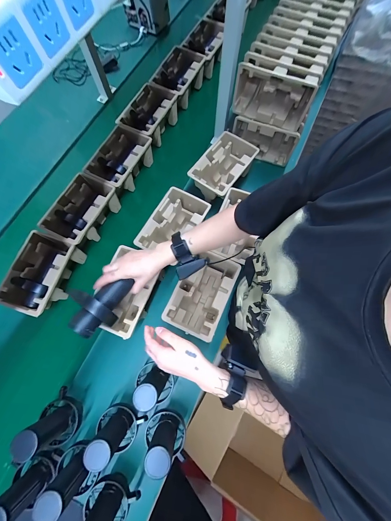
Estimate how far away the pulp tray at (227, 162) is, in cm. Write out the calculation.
Edges: (255, 146), (205, 200)
Physical size ≈ 25.7 cm
Size in pixels = sqrt((255 - 205)^2 + (200 - 146)^2) = 74 px
Focal length ≈ 210 px
Depth = focal length * physical size / size in pixels = 210 * 25.7 / 74 = 72.9 cm
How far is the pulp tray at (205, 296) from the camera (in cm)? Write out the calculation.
Edges: (230, 260), (197, 338)
Physical size ≈ 25.1 cm
Size in pixels = sqrt((230 - 197)^2 + (338 - 260)^2) = 85 px
Depth = focal length * physical size / size in pixels = 210 * 25.1 / 85 = 62.0 cm
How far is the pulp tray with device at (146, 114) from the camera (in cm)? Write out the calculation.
Edges: (168, 89), (139, 130)
Physical size ≈ 18.7 cm
Size in pixels = sqrt((168 - 139)^2 + (130 - 89)^2) = 50 px
Depth = focal length * physical size / size in pixels = 210 * 18.7 / 50 = 78.5 cm
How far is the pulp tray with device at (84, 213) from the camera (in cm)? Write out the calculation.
Edges: (103, 180), (63, 239)
Physical size ≈ 23.5 cm
Size in pixels = sqrt((103 - 63)^2 + (239 - 180)^2) = 71 px
Depth = focal length * physical size / size in pixels = 210 * 23.5 / 71 = 69.5 cm
